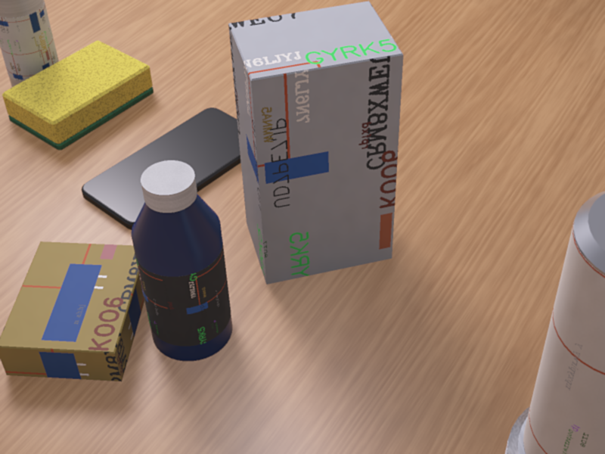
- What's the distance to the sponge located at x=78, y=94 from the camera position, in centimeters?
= 75.4
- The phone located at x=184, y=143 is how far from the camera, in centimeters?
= 73.6
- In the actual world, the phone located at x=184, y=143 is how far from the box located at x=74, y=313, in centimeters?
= 20.4
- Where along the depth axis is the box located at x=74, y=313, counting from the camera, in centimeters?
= 57.8
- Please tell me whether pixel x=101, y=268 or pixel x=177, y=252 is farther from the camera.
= pixel x=101, y=268
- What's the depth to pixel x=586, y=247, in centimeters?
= 30.8
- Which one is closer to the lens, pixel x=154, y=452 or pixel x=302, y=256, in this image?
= pixel x=154, y=452
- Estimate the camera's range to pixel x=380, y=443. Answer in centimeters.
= 53.7
